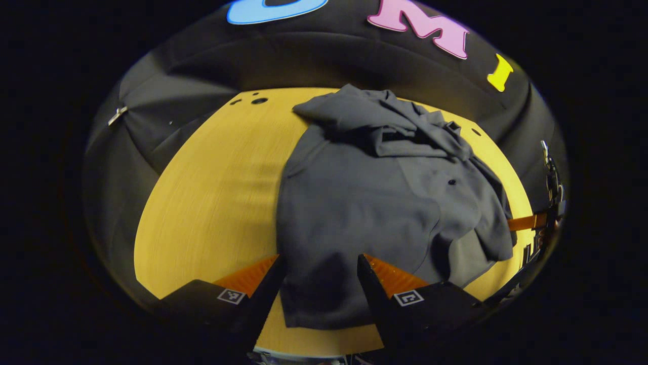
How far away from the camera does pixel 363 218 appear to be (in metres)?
0.19

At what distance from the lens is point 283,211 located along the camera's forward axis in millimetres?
191

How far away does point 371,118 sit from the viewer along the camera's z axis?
9.36 inches

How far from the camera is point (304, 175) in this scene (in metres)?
0.23

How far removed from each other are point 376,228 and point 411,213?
55mm

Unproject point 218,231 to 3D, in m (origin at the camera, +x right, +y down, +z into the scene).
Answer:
(-0.137, 0.067, 0.172)

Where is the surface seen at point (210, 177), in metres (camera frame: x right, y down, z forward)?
(-0.192, -0.018, 0.227)

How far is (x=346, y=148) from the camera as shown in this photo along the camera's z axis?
26.7cm

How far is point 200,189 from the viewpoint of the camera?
0.21 m

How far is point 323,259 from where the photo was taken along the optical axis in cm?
15.7

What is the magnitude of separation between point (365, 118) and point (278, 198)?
0.645ft

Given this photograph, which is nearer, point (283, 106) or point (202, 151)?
point (202, 151)

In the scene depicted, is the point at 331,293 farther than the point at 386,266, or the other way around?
the point at 331,293

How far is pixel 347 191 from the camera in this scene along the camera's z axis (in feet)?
0.69

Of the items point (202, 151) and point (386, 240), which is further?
point (202, 151)

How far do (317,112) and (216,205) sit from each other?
26.1 centimetres

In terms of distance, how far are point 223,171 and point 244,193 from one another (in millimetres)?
75

